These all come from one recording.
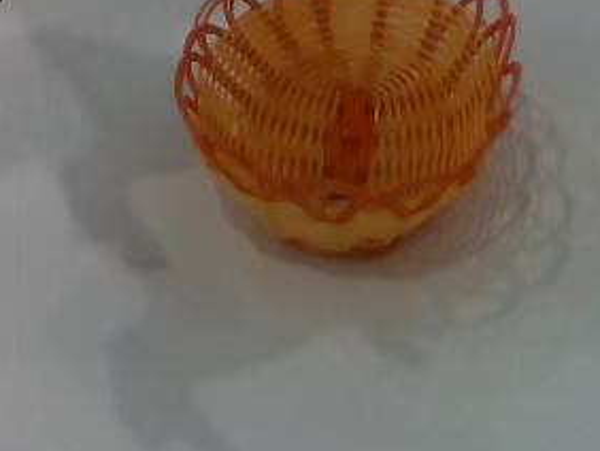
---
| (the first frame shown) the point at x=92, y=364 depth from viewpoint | 0.414 m |
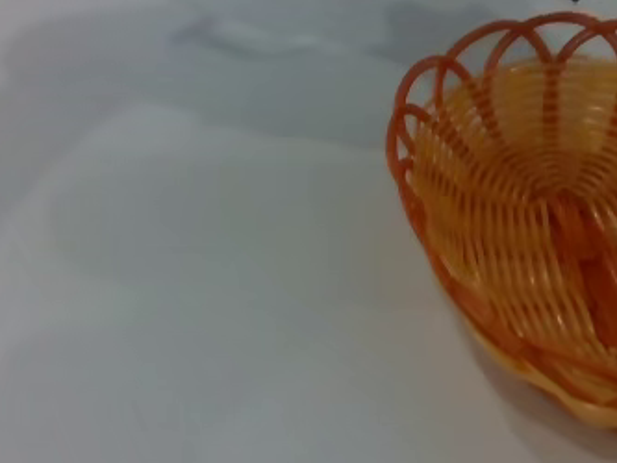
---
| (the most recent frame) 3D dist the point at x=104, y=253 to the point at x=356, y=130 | 0.112 m |
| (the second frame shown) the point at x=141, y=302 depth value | 0.388 m |
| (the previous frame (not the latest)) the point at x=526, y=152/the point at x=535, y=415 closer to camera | the point at x=535, y=415 |
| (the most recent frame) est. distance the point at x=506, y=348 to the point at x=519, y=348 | 0.008 m |
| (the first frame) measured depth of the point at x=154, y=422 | 0.391 m |
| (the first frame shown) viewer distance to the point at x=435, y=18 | 0.488 m |
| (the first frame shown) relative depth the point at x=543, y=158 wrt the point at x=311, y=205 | 0.069 m |
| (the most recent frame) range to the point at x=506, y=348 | 0.305 m |
